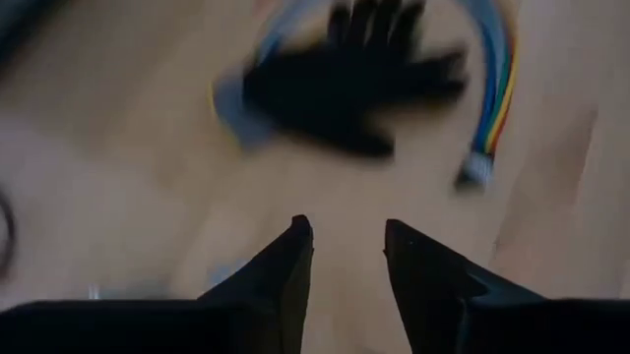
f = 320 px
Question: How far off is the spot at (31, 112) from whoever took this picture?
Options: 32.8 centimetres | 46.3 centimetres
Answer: 32.8 centimetres

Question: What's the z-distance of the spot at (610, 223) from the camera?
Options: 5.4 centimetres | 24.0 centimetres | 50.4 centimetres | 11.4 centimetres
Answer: 24.0 centimetres

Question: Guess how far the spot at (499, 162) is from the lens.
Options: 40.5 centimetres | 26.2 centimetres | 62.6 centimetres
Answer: 26.2 centimetres

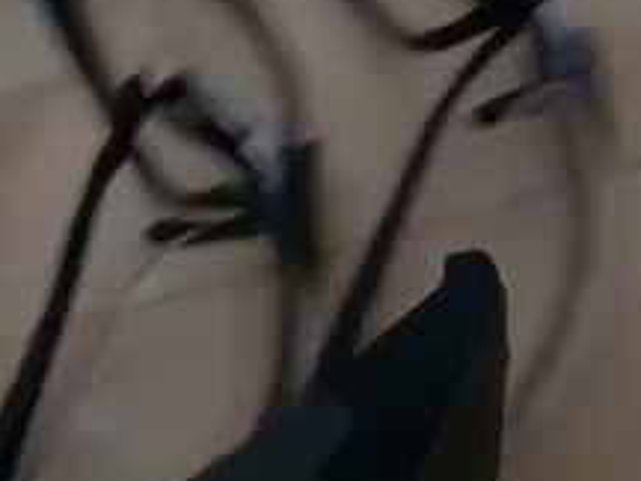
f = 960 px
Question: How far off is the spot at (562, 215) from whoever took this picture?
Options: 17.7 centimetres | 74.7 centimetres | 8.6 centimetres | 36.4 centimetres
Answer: 17.7 centimetres

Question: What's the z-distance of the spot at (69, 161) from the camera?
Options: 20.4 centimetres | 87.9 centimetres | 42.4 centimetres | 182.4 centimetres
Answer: 20.4 centimetres

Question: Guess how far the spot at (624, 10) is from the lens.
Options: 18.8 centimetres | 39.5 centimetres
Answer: 18.8 centimetres

